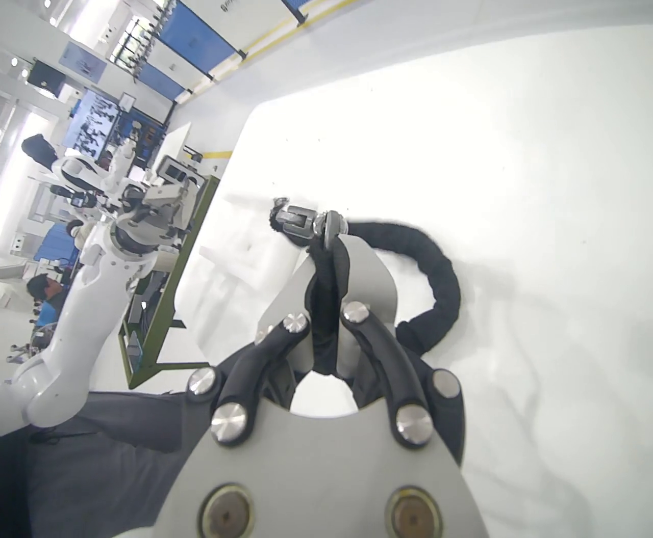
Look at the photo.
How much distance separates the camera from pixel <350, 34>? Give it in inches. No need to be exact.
It's about 73 in away.

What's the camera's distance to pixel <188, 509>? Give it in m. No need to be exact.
Depth: 0.04 m.

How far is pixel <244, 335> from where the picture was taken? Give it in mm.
418 mm, roughly.

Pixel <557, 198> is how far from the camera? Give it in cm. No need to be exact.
Approximately 20 cm.

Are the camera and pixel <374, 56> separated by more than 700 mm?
yep

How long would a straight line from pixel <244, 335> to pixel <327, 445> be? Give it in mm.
399 mm or so.

